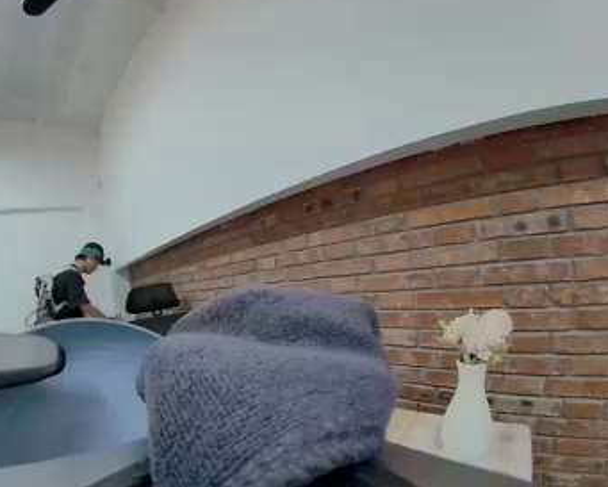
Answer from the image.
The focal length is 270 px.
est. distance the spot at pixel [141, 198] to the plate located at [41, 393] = 1.99 m
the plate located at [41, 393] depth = 0.12 m
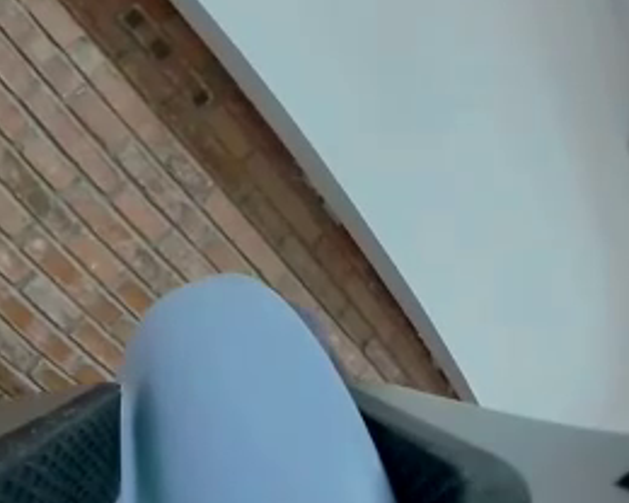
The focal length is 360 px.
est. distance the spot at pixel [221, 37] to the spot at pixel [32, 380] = 0.75 m
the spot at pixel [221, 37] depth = 0.53 m
